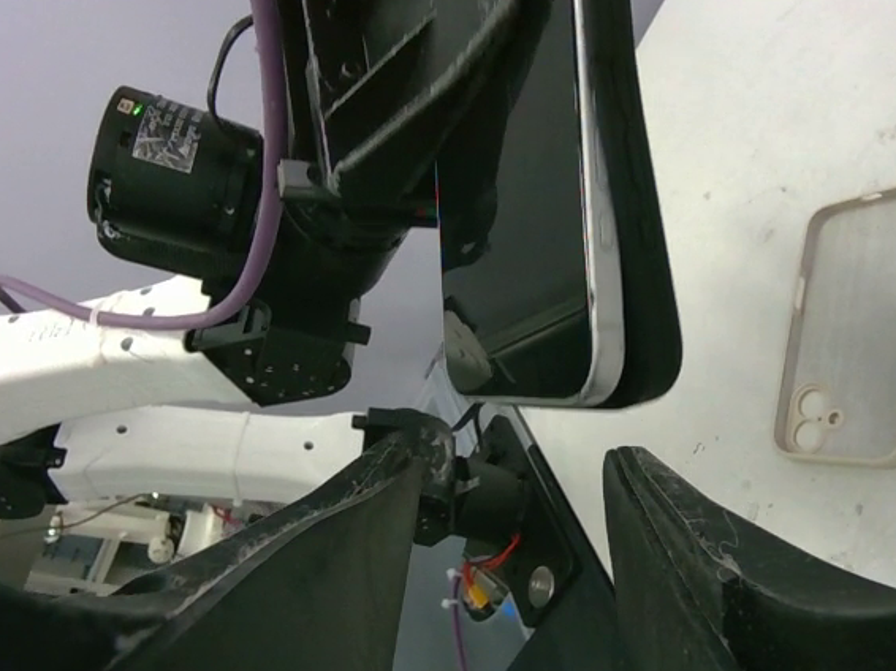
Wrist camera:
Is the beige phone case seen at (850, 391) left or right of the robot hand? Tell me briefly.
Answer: The answer is right.
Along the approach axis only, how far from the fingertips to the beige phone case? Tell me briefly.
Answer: Roughly 5 inches ahead of the tips.
